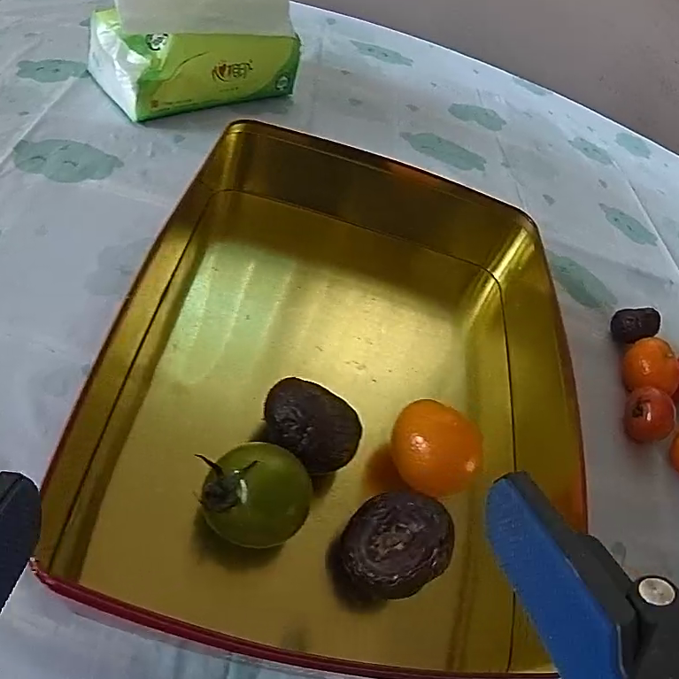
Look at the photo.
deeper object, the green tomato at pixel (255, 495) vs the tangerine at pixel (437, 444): The tangerine
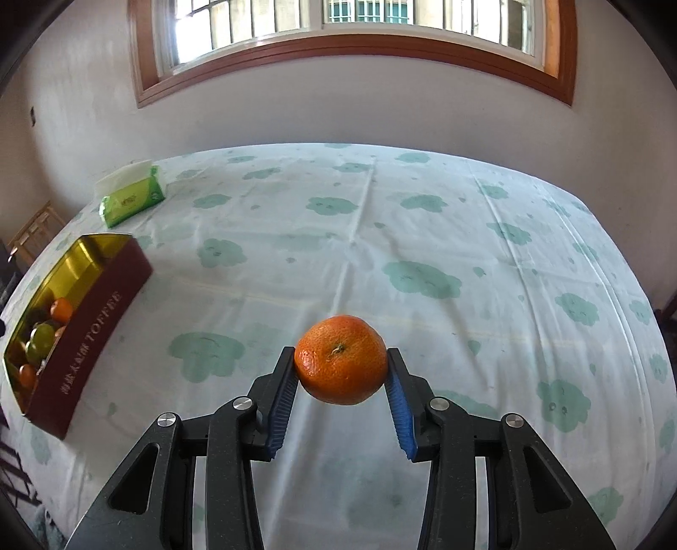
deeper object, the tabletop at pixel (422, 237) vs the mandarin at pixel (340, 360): The tabletop
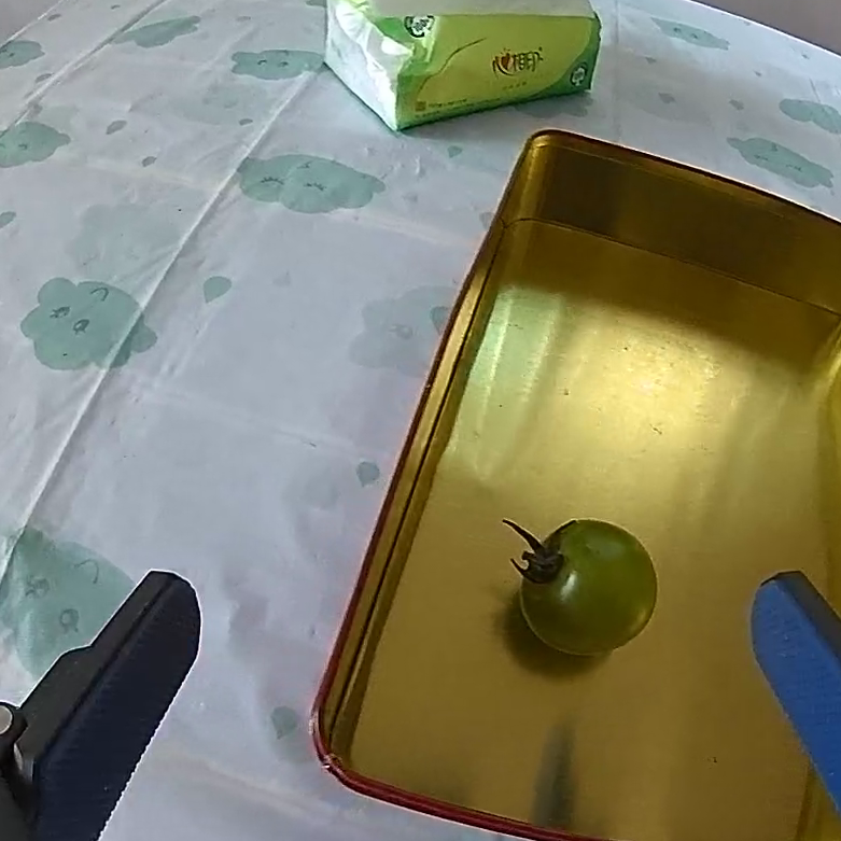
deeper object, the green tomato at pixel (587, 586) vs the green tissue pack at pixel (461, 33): The green tissue pack
